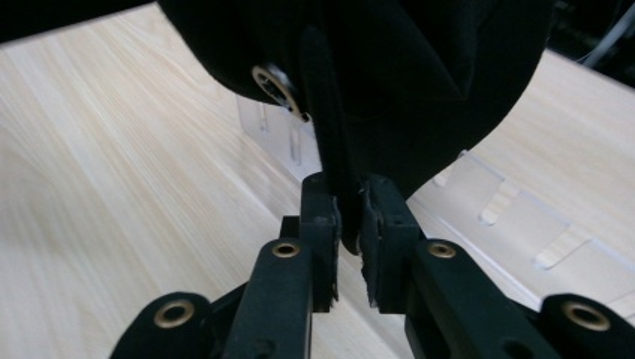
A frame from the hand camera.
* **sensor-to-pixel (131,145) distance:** 10 in
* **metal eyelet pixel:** (276,87)
